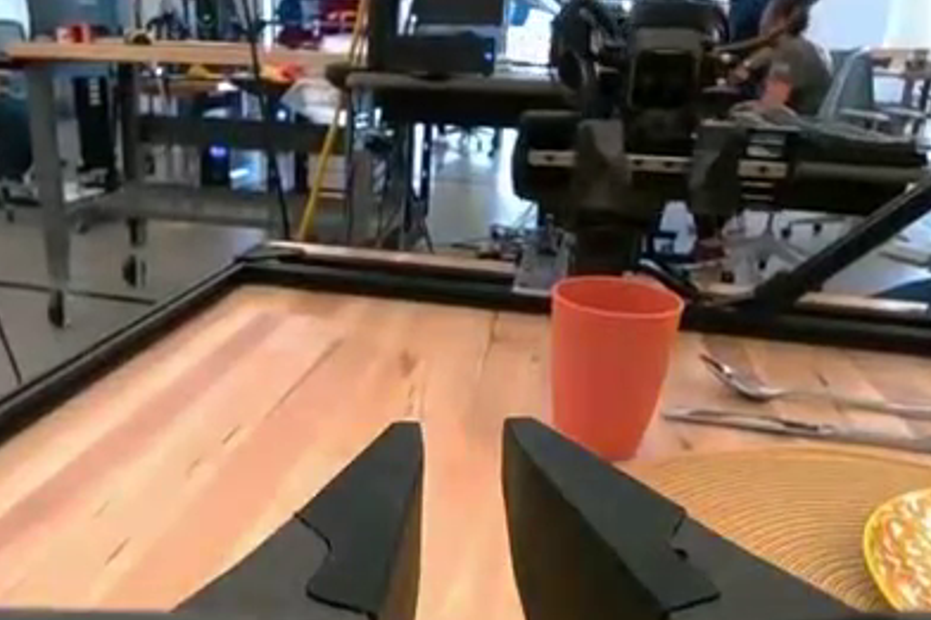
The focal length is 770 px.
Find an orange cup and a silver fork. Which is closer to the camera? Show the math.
Orange cup: pixel (597, 362), depth ≈ 45.3 cm
Silver fork: pixel (746, 386), depth ≈ 59.7 cm
Comparison: 45.3 < 59.7
Answer: orange cup
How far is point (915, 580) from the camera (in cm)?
36.3
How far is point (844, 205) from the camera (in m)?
0.51
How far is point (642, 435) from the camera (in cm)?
48.4
